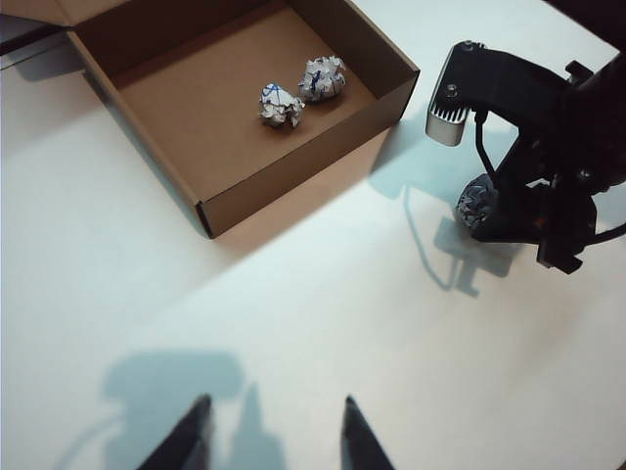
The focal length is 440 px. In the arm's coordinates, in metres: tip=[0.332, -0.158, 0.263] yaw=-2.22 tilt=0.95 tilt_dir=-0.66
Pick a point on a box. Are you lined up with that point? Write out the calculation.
Box: at (186, 66)
Spot straight below the gripper: (299, 438)
Error right in the image ~ -0.118 m
Error up in the image ~ 0.309 m
Image right, in the arm's axes = (cos(yaw), sin(yaw)) = (cos(-2.22), sin(-2.22)) = (-0.605, -0.797)
Image up, in the arm's axes = (-sin(yaw), cos(yaw)) = (0.797, -0.605)
Move = error right * image right + error up * image up = -0.118 * (-0.605, -0.797) + 0.309 * (0.797, -0.605) = (0.318, -0.093) m
New position = tip + move = (0.332, -0.158) + (0.318, -0.093) = (0.650, -0.251) m
Length of the move = sqrt(0.318**2 + (-0.093)**2) = 0.331 m
Lined up (within 0.02 m)? 0.331 >= 0.02, so no
